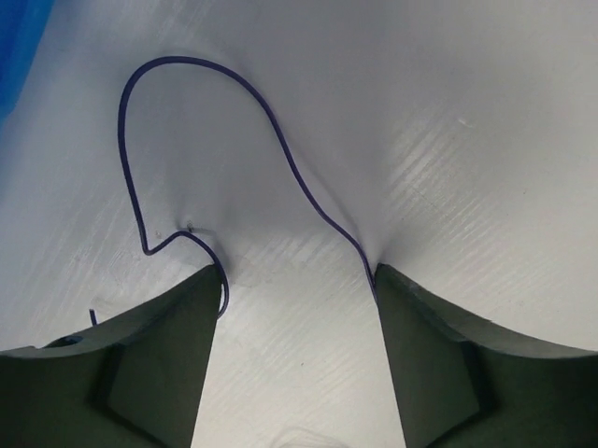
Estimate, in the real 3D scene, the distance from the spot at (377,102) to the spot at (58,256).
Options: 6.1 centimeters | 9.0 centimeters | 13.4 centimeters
13.4 centimeters
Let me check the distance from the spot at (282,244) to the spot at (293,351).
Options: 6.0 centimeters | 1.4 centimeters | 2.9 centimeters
6.0 centimeters
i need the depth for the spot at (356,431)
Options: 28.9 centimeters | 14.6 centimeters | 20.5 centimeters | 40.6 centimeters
20.5 centimeters
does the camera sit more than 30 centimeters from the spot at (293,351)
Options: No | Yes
No
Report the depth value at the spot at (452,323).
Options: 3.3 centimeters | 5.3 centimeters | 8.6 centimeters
8.6 centimeters
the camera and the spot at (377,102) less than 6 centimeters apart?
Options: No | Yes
No
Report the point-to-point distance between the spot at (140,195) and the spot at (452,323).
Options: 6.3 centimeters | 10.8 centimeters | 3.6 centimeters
10.8 centimeters
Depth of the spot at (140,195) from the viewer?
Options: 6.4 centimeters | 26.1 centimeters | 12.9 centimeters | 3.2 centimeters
12.9 centimeters
